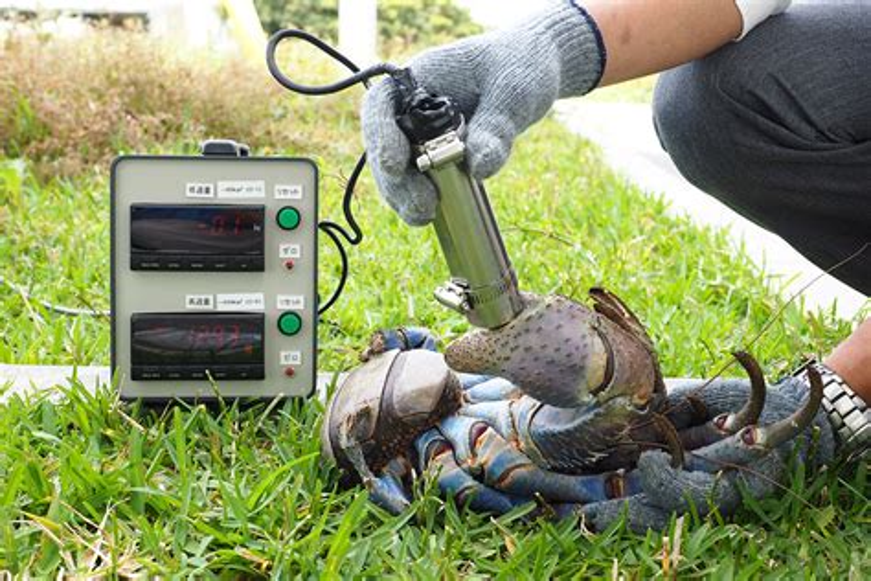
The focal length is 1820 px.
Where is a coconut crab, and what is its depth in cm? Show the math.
Position in the image: (554, 418)
Opposite edges: (329, 410), (822, 425)
Span in the image = √((822 - 329)² + (425 - 410)²) = 493 px
Real span ≈ 33.0 cm
Depth = focal length · real span / span in the image = 1820 · 33.0 / 493 = 121.8 cm
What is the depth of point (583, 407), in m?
1.194
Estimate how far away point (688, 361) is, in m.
1.561
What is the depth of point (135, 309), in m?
1.363
